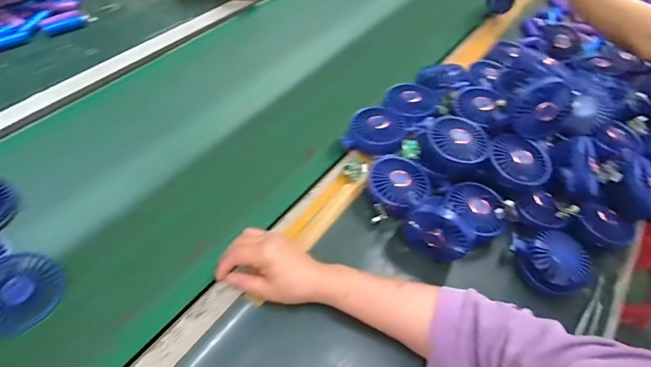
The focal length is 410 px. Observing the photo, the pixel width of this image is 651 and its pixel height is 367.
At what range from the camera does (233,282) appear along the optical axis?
495mm

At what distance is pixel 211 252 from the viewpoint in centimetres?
72.4

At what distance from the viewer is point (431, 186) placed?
1.964 feet

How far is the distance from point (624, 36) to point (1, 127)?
1.075m

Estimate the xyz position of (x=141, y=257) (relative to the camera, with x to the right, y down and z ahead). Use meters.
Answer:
(-0.297, 0.119, 0.663)

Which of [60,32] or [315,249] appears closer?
[315,249]

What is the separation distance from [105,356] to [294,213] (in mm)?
336

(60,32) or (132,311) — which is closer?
(132,311)

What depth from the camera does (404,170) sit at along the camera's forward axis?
612 millimetres

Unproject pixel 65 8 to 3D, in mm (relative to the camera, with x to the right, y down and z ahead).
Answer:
(-492, -329, 775)

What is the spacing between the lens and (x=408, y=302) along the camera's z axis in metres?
0.484

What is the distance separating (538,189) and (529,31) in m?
0.511

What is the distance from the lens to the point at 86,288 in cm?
59.7

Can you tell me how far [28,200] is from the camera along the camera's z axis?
0.573 meters

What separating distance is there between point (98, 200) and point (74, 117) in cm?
13.3

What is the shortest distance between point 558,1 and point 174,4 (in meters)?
0.875

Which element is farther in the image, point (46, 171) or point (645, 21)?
point (645, 21)

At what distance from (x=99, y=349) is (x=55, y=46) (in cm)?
53.3

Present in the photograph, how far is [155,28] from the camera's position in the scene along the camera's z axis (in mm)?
813

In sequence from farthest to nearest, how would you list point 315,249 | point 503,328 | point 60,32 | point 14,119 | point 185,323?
point 60,32 → point 14,119 → point 315,249 → point 185,323 → point 503,328

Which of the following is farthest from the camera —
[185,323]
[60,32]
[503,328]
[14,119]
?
[60,32]

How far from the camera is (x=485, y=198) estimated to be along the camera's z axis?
0.592m

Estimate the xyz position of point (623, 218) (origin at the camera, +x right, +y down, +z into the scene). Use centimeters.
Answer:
(43.8, 5.2, 60.7)
